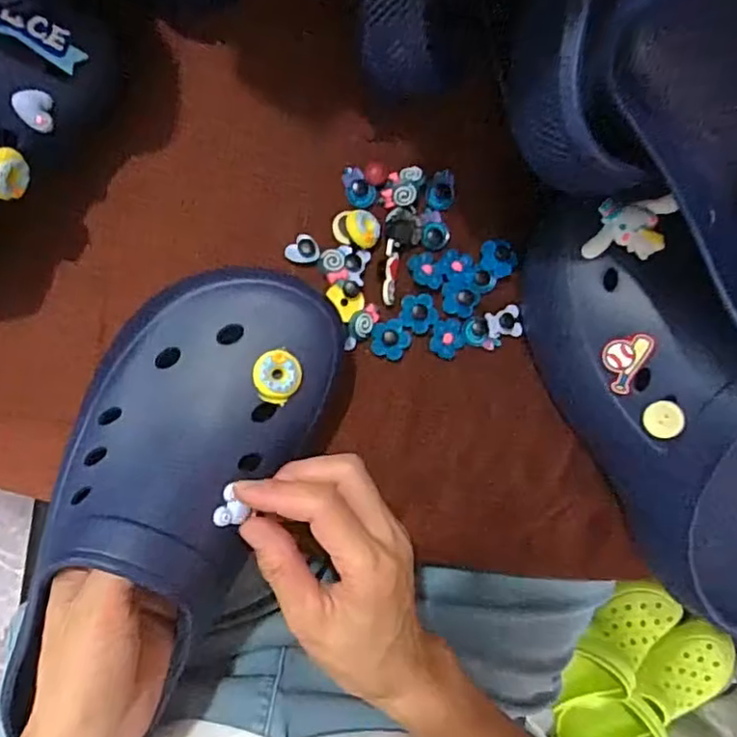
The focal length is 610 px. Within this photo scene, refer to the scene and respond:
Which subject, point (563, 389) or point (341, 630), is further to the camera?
point (563, 389)

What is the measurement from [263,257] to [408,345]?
106 mm

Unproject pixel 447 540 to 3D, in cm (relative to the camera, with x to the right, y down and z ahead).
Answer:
(5.4, 11.9, 42.2)

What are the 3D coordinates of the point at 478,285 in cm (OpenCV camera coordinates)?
(7.1, -5.4, 39.4)

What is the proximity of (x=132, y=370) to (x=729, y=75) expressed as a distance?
0.979 ft

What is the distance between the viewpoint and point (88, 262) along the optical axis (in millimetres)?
365

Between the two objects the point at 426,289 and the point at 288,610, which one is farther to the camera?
the point at 426,289

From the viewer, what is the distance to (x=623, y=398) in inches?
13.97

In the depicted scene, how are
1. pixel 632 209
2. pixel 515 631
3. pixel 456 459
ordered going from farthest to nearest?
pixel 515 631 → pixel 456 459 → pixel 632 209

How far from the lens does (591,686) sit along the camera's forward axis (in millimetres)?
946

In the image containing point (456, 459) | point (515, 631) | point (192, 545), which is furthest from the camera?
point (515, 631)

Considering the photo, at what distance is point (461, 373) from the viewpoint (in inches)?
15.50

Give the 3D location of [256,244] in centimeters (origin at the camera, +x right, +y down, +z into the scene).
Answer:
(-7.0, -7.7, 38.1)

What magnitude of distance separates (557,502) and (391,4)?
318mm

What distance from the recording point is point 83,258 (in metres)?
0.364

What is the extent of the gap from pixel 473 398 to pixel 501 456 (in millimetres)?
45

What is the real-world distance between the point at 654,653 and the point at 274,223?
0.878 metres

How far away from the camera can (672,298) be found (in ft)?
1.142

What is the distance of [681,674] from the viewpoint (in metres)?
0.915

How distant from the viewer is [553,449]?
0.404m

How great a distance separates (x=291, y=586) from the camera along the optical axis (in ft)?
0.949

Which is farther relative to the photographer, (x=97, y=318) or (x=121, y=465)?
(x=97, y=318)

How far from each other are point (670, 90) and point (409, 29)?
137 millimetres
